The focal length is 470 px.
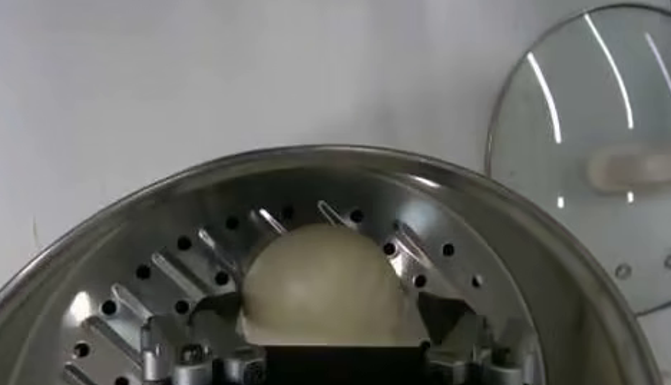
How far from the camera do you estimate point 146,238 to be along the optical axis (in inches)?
8.38

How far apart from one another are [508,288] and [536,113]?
0.224m

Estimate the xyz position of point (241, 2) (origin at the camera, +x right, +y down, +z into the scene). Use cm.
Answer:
(-7.5, -15.1, 36.7)

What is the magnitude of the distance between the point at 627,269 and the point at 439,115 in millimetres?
237

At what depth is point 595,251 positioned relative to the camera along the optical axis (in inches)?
17.65

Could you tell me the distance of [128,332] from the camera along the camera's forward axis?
0.712 feet

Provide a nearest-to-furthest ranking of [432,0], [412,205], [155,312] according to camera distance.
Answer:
1. [155,312]
2. [412,205]
3. [432,0]

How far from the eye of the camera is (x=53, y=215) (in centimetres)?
33.6

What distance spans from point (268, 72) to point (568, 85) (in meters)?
0.270

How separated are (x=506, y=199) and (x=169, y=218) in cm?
14.5

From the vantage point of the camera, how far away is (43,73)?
33.2 centimetres

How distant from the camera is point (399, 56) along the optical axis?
15.75 inches

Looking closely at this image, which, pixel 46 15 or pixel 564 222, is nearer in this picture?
pixel 46 15

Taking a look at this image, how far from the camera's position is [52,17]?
1.094 feet

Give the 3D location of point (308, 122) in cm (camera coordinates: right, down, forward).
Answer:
(-2.2, -5.7, 38.3)

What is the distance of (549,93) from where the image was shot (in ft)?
1.411

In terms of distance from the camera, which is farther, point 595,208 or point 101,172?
point 595,208

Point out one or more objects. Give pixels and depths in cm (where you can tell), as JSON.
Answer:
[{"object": "tray", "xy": [134, 312], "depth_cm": 21.8}, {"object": "baozi", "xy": [323, 276]}]
